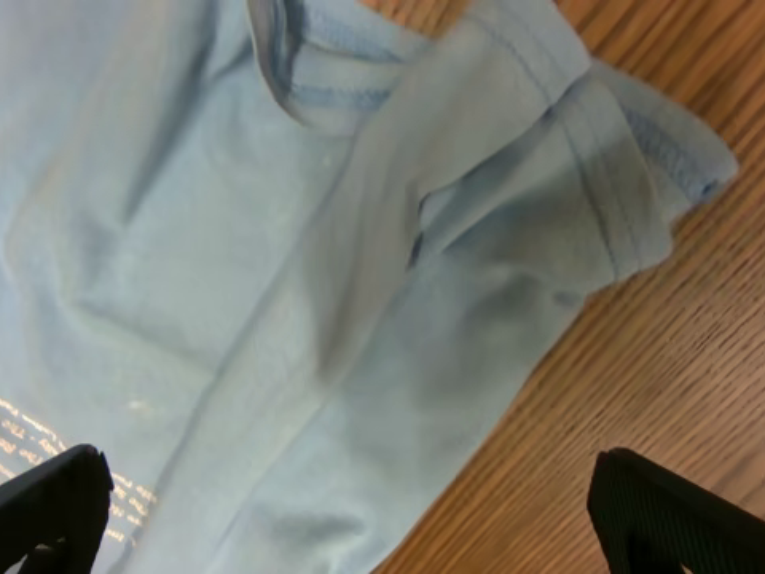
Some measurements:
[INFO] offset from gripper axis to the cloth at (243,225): Left by 0.041 metres, up by 0.010 metres.
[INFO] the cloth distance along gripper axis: 0.116 metres.
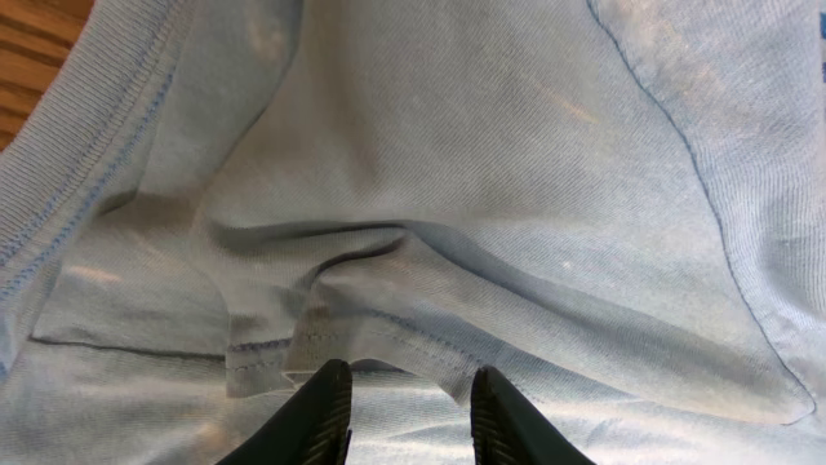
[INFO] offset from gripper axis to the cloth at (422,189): Right by 0.003 metres, up by 0.036 metres.
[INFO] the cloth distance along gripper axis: 0.029 metres.
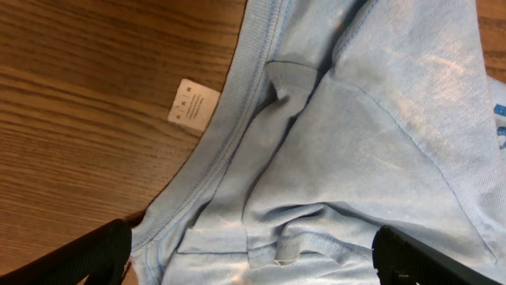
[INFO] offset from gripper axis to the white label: Left by 0.032 metres, up by 0.029 metres.
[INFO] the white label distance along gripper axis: 0.071 metres.
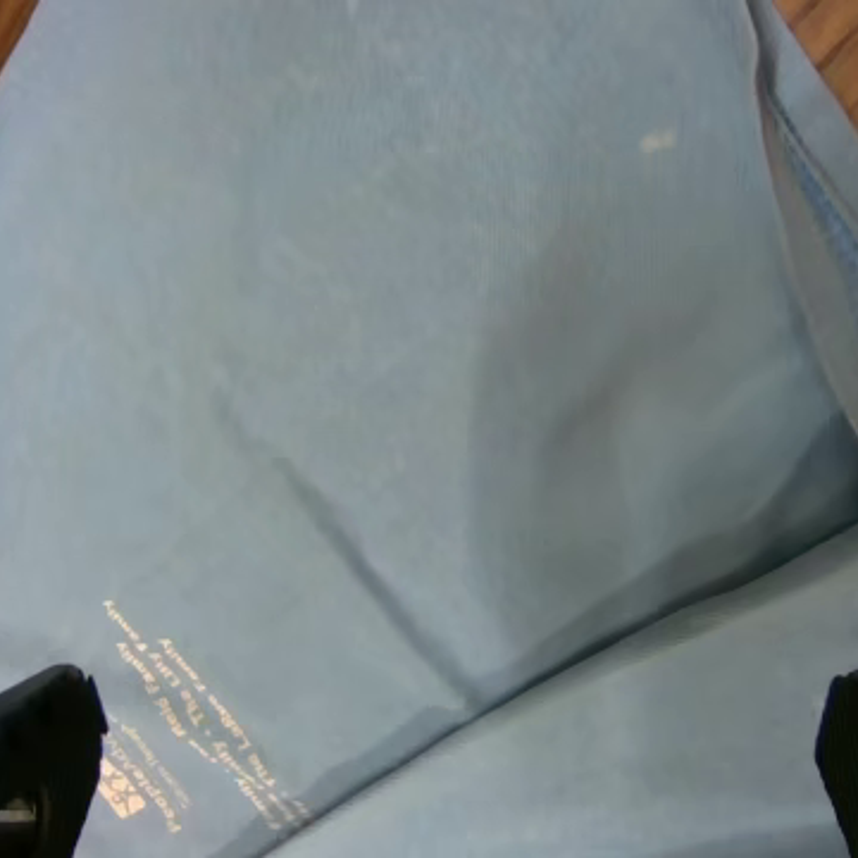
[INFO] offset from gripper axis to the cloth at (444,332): Left by 0.005 metres, up by 0.013 metres.
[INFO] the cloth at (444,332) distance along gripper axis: 0.112 metres.
